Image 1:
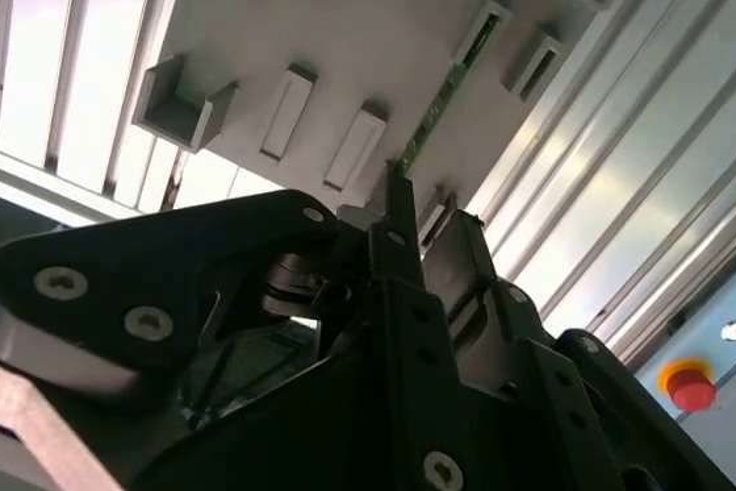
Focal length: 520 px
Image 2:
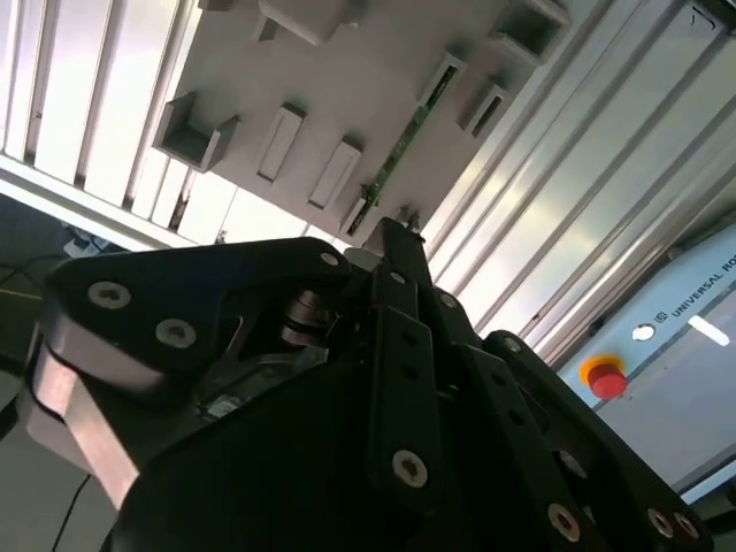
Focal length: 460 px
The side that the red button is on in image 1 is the right.
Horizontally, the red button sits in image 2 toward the right.
